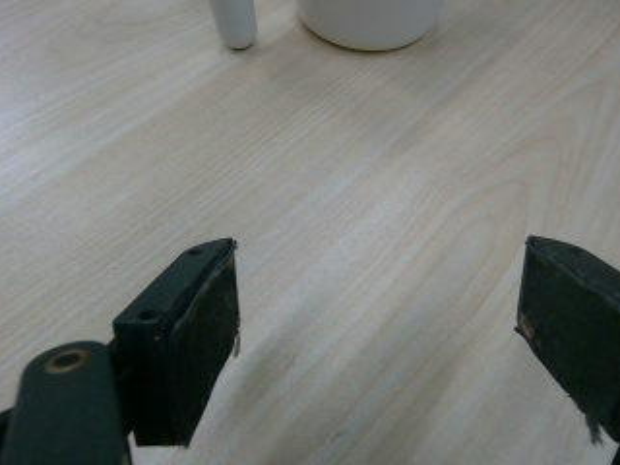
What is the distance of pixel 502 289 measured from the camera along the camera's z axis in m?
0.13

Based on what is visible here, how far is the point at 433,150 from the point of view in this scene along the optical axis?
162 mm

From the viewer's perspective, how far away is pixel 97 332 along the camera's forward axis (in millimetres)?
128

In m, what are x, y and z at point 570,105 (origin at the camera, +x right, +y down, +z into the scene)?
(0.113, -0.055, 0.173)

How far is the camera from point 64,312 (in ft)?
0.43

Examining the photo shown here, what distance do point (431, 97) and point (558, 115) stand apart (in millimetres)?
55

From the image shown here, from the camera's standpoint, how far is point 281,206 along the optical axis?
5.88 inches

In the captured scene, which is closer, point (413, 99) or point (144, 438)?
point (144, 438)

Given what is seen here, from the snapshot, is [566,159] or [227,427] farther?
[566,159]

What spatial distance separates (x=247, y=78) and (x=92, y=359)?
0.15 metres

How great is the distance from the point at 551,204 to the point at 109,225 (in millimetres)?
156

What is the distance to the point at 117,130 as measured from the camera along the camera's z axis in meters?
0.17

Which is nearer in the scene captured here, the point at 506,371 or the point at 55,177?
the point at 506,371

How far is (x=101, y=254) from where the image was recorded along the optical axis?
0.465ft

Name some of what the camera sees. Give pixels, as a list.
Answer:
- holder [233,20]

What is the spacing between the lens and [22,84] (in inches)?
7.31

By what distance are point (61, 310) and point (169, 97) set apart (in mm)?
94

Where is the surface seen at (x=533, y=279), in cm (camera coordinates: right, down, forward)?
(4.7, 1.0, 8.4)
